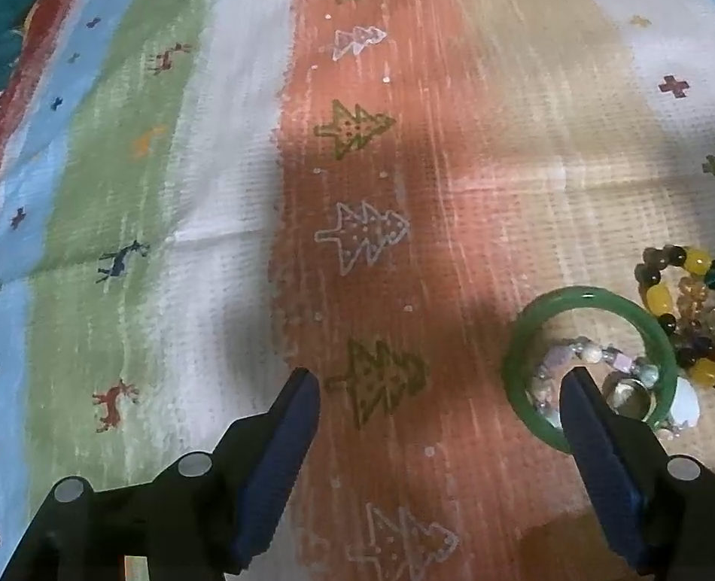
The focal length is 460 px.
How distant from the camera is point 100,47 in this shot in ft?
1.089

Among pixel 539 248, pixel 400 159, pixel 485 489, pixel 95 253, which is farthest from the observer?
pixel 95 253

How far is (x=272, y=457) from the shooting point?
9.1cm

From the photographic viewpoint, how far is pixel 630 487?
6.7 cm

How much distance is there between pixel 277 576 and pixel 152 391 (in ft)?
0.339

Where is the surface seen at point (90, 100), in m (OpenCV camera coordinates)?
(-0.221, -0.144, 0.304)

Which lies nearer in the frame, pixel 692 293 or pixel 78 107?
pixel 692 293

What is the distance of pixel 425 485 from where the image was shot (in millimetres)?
169

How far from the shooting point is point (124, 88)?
0.296 meters

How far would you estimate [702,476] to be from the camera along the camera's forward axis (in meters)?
0.063

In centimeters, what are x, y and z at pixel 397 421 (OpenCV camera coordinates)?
(1.5, 5.3, 18.1)

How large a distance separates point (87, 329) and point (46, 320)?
0.043 meters

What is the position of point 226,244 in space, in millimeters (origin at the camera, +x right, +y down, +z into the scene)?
(-66, -22, 224)

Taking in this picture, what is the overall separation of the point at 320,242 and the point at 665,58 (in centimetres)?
23.7

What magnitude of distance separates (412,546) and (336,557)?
0.101 feet

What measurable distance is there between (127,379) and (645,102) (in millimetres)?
316

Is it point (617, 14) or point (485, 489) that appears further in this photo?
point (617, 14)

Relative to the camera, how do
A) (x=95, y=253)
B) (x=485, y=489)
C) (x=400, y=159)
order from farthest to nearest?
(x=95, y=253) → (x=400, y=159) → (x=485, y=489)

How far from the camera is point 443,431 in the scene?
0.176m

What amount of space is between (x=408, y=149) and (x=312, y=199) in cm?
5.4

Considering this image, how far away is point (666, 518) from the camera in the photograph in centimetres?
6.0

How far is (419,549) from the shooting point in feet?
0.523

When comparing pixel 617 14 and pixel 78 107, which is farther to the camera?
pixel 78 107
